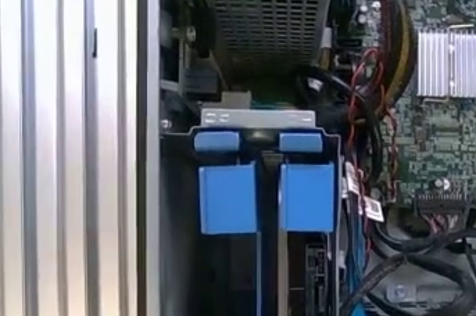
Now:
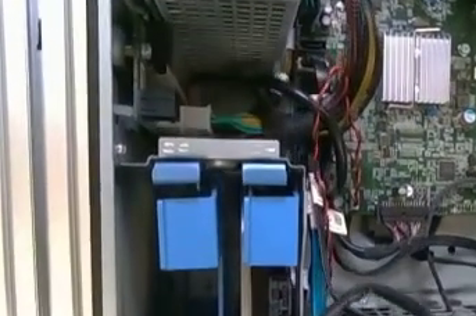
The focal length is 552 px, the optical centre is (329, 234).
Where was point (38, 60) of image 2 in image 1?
[93, 66]
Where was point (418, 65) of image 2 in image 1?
[452, 61]
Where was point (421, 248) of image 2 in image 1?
[458, 240]
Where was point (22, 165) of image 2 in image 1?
[76, 162]
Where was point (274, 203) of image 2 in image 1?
[310, 170]
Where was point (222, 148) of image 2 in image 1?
[261, 119]
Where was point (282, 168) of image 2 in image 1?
[318, 136]
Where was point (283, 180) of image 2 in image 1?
[319, 148]
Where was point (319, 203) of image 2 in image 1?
[355, 190]
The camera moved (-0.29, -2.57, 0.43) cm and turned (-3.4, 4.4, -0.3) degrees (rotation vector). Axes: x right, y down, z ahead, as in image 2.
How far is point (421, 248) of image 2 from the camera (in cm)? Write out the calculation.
Same point in image 1: (458, 240)
Lens distortion: small
With the camera's turn undone = (458, 240) rotated by (3.4, -4.4, 0.3) degrees = (414, 208)
Shift in y = 208 − 248 = -40 px
Pixels from centre = 208 − 234 = -26 px
Depth = (focal length × move down − pixels from centre × move ahead) / shift = (552 × (-2.57) − (-26) × 0.43) / (-40) = (-1418.64 − (-11.18)) / (-40) = -1407.46 / (-40) = 35.2 cm
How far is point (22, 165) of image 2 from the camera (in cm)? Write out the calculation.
Same point in image 1: (76, 162)
Lens distortion: small
With the camera's turn undone = (76, 162) rotated by (3.4, -4.4, 0.3) degrees = (20, 123)
Shift in y = 123 − 165 = -42 px
Pixels from centre = 123 − 234 = -111 px
Depth = (focal length × move down − pixels from centre × move ahead) / shift = (552 × (-2.57) − (-111) × 0.43) / (-42) = (-1418.64 − (-47.73)) / (-42) = -1370.91 / (-42) = 32.6 cm
